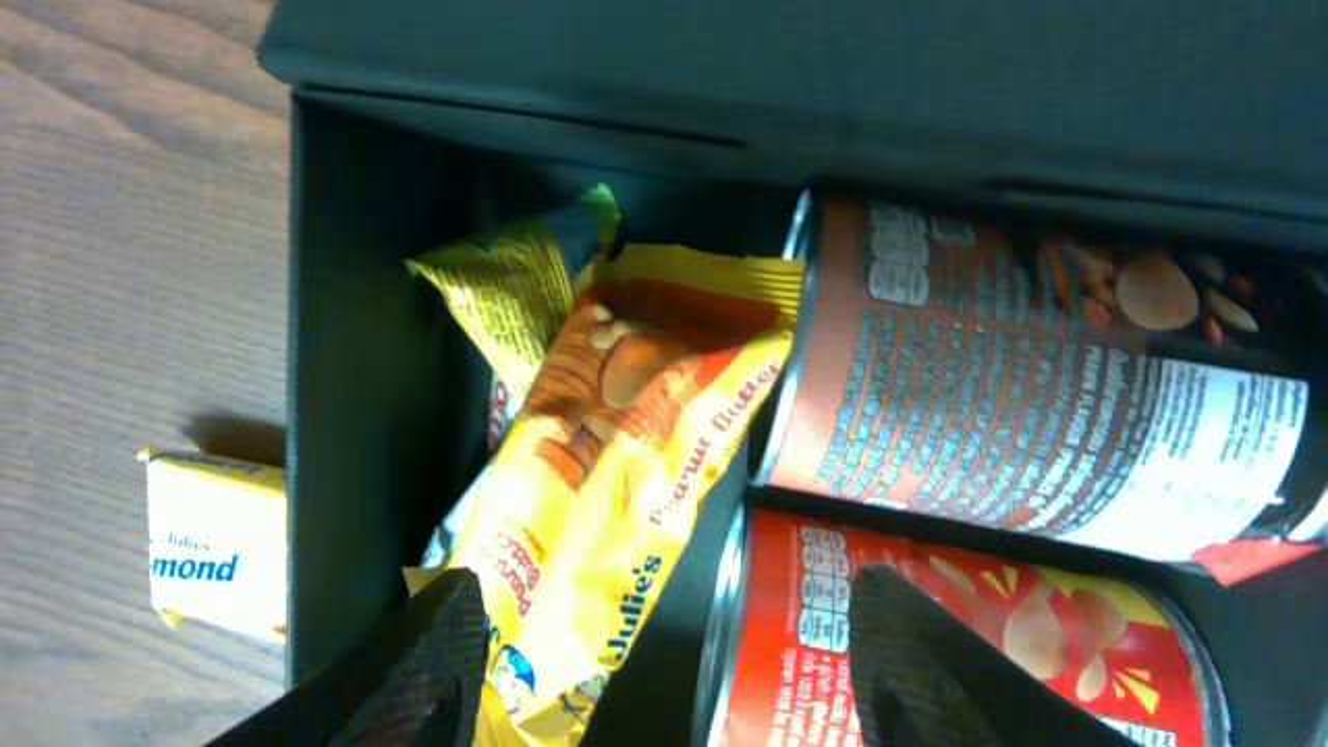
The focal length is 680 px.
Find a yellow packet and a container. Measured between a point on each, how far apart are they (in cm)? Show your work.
Yellow packet: at (667, 360), depth ≈ 13.6 cm
Container: at (1094, 635), depth ≈ 14.3 cm
Gap in the image plane ≈ 10.9 cm
Depth gap = 14.3 - 13.6 = 0.7 cm
Straight-line distance = √(gap in the image plane² + depth gap²) = √(10.9² + 0.7²) = 10.9 cm
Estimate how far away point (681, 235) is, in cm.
18.7
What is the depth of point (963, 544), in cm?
16.8
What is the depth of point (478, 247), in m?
0.163
